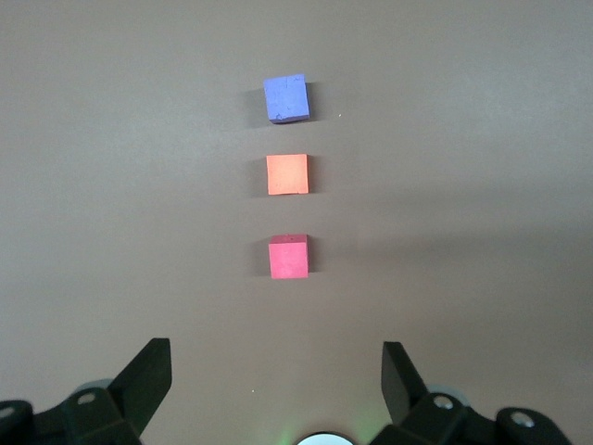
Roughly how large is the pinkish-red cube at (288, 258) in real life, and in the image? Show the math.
Actual size: about 7.3 cm
Endpoints: (287, 234), (289, 278)
Size in the image = sqrt((289 - 287)^2 + (278 - 234)^2) = 44 px
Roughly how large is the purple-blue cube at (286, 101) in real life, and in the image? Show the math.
Actual size: about 6.5 cm
Endpoints: (283, 77), (290, 122)
Size in the image = sqrt((290 - 283)^2 + (122 - 77)^2) = 46 px
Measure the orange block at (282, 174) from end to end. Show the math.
Actual size: about 6.0 cm
Endpoints: (268, 175), (307, 173)
Size in the image = sqrt((307 - 268)^2 + (175 - 173)^2) = 39 px
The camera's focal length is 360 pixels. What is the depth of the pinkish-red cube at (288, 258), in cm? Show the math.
Depth = focal length * actual size / size in the image = 360 * 7.3 / 44 = 59.7 cm
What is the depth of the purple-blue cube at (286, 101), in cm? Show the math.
Depth = focal length * actual size / size in the image = 360 * 6.5 / 46 = 50.9 cm
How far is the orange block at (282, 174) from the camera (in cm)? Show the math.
Depth = focal length * actual size / size in the image = 360 * 6.0 / 39 = 55.4 cm
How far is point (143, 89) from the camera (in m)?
0.592
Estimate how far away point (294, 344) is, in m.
0.670
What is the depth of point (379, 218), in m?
0.619
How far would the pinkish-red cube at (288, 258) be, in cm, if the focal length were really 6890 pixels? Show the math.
Depth = focal length * actual size / size in the image = 6890 * 7.3 / 44 = 1143.1 cm
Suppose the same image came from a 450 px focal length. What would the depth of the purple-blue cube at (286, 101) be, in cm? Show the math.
Depth = focal length * actual size / size in the image = 450 * 6.5 / 46 = 63.6 cm
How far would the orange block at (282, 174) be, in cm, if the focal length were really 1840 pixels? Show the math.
Depth = focal length * actual size / size in the image = 1840 * 6.0 / 39 = 283.1 cm
